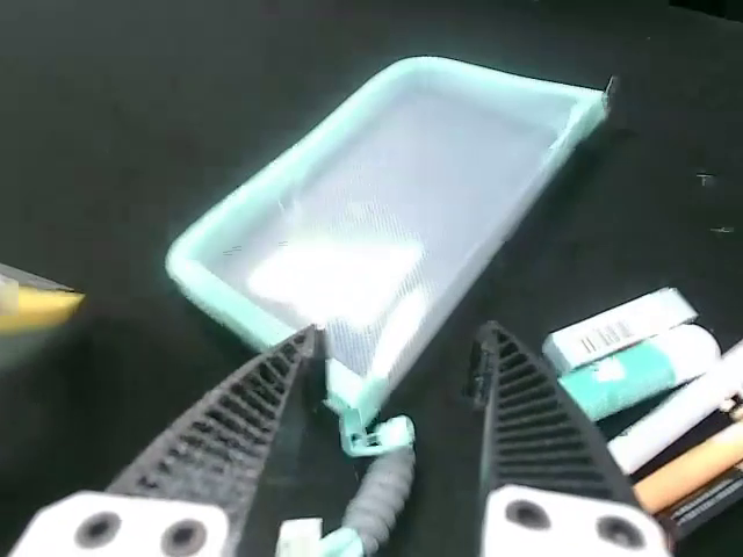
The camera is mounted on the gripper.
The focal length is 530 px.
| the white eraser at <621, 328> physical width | 0.7 inches |
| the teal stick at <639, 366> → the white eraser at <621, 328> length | 0.7 inches |
